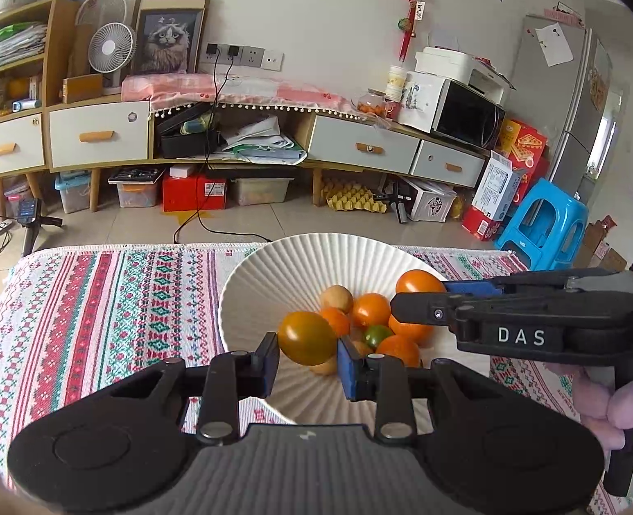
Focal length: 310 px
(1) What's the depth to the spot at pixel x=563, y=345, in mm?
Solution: 76
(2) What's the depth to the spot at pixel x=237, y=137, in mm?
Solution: 952
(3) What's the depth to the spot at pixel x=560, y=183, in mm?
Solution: 1320
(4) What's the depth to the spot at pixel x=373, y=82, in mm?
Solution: 1193
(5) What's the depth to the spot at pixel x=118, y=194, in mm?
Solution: 900
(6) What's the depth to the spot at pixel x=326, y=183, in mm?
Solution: 1322
